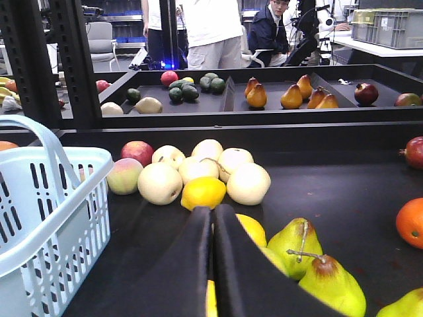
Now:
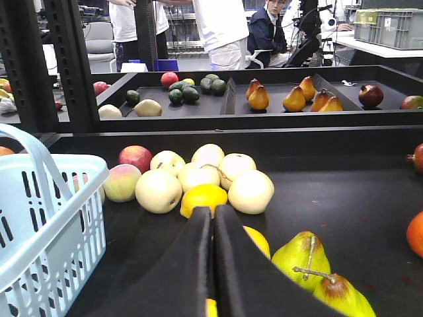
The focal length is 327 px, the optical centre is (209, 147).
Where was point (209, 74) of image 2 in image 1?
[208, 73]
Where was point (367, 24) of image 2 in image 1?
[365, 23]
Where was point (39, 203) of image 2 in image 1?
[47, 193]
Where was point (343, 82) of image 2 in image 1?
[340, 80]
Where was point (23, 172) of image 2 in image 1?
[31, 164]
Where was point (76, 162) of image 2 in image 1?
[82, 154]
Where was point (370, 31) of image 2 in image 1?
[367, 31]
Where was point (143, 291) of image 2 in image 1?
on the gripper
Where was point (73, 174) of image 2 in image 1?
[79, 166]
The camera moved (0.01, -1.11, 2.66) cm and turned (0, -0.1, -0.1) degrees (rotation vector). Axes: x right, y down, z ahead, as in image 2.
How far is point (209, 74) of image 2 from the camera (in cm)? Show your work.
In image 1: (208, 73)
Lens distortion: small
Without the rotation = (208, 73) rotated by (0, 0.1, 0.1) degrees = (209, 73)
Parallax in y = 73 - 74 = -1 px, too small to triangulate
Estimated depth: about 152.7 cm
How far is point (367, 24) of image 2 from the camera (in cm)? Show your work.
In image 1: (365, 23)
Lens distortion: small
Without the rotation = (365, 23) rotated by (0, 0.1, 0.1) degrees = (366, 23)
Parallax in x = 366 - 367 = -1 px, too small to triangulate
Estimated depth: about 239.2 cm
